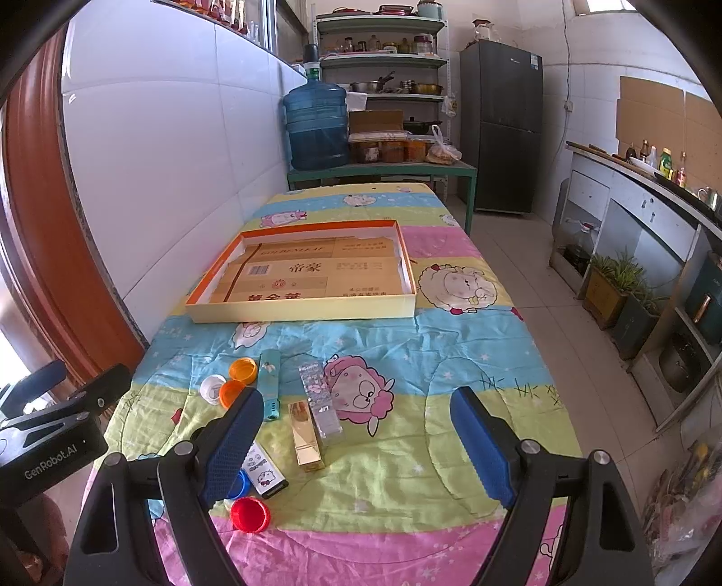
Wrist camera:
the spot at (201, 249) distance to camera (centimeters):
46.5
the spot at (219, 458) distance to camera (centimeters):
7.1
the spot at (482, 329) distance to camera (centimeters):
30.4
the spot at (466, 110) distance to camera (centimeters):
160.0
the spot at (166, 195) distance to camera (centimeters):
34.4
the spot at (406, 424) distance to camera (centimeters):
22.4
